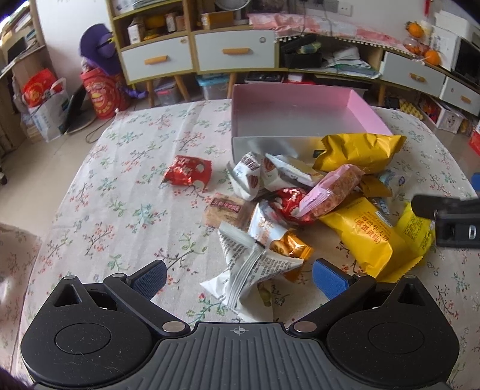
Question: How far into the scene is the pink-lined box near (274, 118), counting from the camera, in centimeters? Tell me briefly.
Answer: The pink-lined box near (274, 118) appears at a camera distance of 38.6cm.

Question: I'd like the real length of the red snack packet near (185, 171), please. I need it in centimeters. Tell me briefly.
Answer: At full length, the red snack packet near (185, 171) measures close to 5.7cm.

